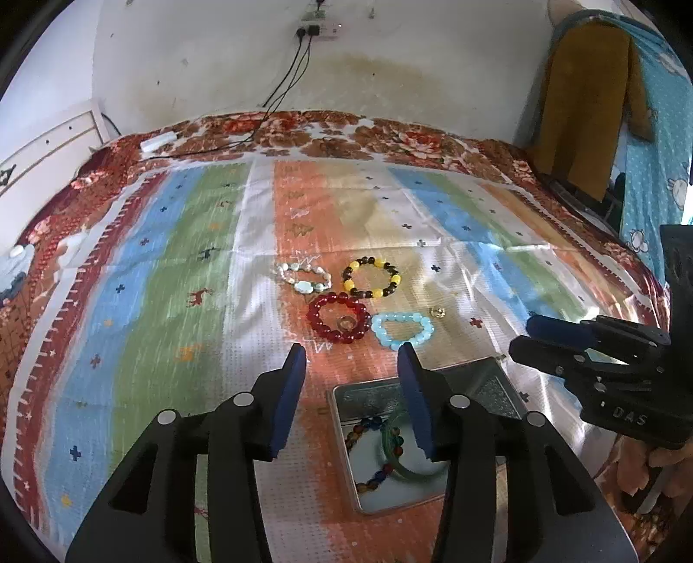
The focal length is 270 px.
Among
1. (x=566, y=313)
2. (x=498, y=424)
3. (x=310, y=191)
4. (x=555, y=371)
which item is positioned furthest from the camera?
(x=310, y=191)

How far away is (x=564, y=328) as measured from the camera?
0.143 meters

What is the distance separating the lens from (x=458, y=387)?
21.2cm

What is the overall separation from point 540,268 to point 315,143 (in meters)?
0.744

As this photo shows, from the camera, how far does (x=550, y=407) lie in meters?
0.219

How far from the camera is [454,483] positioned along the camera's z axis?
0.151 feet

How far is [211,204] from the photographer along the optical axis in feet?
1.458

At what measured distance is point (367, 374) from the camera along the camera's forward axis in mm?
250

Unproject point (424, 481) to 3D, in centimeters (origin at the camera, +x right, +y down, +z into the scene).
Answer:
(6.2, 16.4, 17.3)

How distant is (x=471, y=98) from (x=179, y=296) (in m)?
1.353

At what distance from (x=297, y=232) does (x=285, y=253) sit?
0.058 m

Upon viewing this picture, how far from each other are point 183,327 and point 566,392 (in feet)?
1.524

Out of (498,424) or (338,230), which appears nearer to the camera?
(498,424)

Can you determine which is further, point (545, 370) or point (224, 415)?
point (545, 370)

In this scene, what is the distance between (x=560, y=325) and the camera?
14.6cm

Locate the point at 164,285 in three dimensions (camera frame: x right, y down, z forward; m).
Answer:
(-0.245, -0.001, 0.287)

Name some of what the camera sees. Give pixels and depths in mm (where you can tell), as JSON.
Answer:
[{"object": "bed", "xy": [173, 269], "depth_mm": 309}, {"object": "red bead bracelet", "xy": [338, 316]}, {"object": "stiff green bangle", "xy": [401, 459]}]

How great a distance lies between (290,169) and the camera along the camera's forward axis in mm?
599
